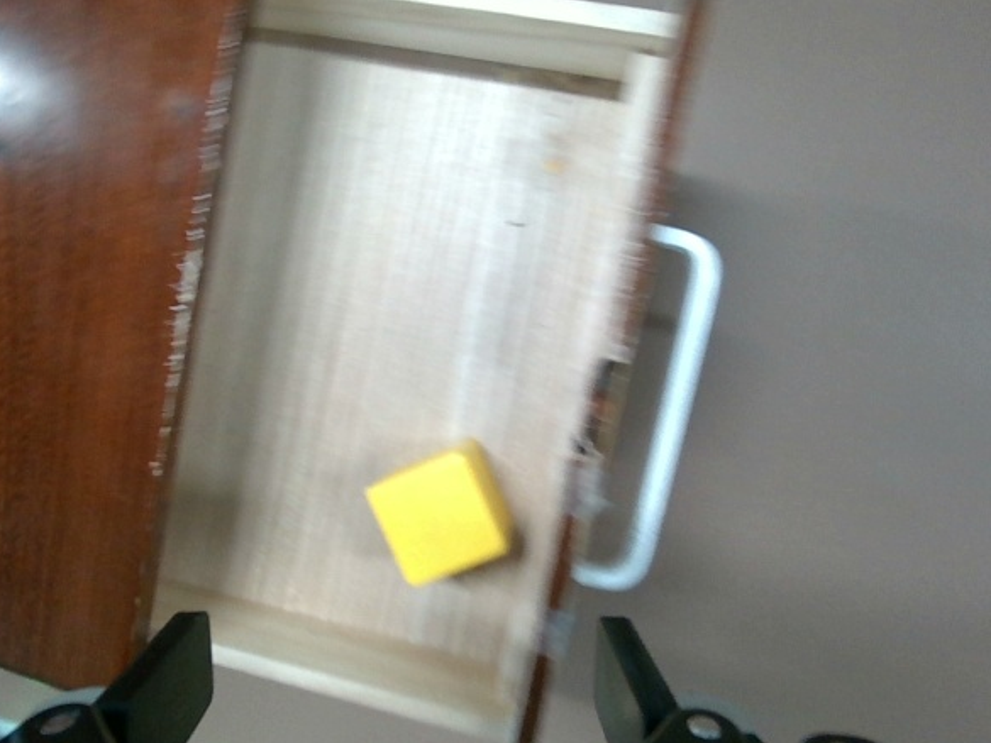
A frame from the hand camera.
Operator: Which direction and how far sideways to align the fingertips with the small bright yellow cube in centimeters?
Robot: Right by 0.6 centimeters.
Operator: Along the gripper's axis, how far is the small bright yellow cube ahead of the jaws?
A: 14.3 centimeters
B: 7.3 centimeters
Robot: A
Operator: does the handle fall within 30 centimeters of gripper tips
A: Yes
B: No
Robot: A
